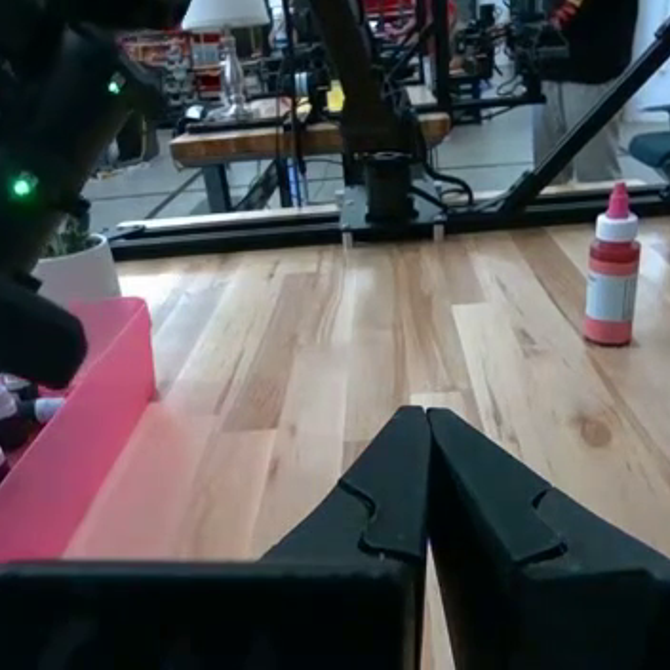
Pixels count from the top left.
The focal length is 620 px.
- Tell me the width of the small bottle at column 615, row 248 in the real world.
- 3.2 cm.
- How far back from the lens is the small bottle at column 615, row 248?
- 43.2 cm.
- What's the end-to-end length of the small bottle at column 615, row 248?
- 11.8 cm.
